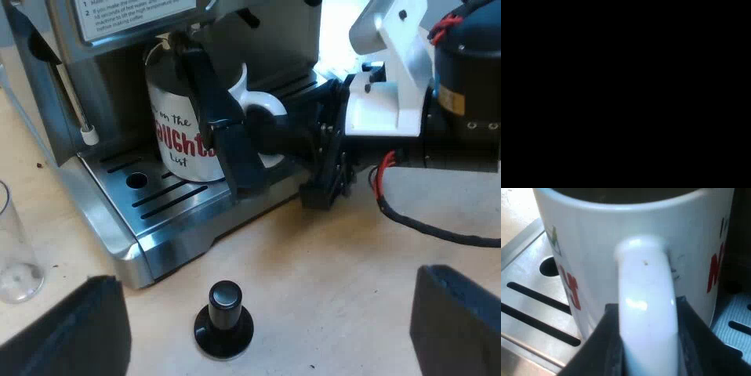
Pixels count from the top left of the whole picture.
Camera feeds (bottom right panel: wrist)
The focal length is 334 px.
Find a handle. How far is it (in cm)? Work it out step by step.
Position in the image: (647, 293)
Edges: (618, 307), (676, 304)
Apparent size = √((676 - 618)² + (307 - 304)²) = 58 px
Actual size ≈ 1.6 cm
Distance from the camera = focal length · actual size / apparent size = 334 · 1.6 / 58 = 9.2 cm
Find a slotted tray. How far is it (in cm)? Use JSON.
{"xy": [515, 299], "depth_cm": 20.2}
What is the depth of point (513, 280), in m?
0.21
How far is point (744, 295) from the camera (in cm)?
19.9
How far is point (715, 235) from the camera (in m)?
0.14
